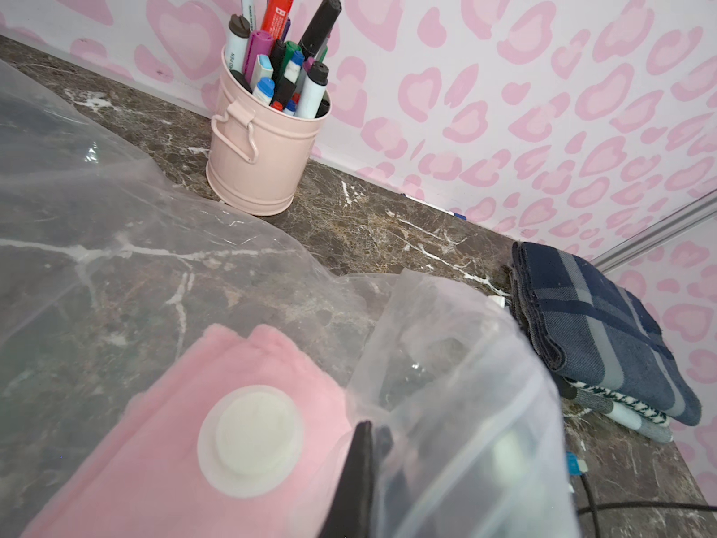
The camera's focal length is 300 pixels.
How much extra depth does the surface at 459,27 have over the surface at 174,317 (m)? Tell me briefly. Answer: 0.099 meters, approximately.
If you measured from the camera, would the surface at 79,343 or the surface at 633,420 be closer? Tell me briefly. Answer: The surface at 79,343.
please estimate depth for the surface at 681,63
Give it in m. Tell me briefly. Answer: Looks like 0.381 meters.
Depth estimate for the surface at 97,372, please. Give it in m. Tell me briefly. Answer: Roughly 0.200 meters.
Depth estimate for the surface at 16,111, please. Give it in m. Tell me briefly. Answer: It's 0.260 meters away.
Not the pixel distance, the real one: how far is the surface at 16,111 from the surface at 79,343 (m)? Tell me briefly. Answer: That's roughly 0.202 meters.
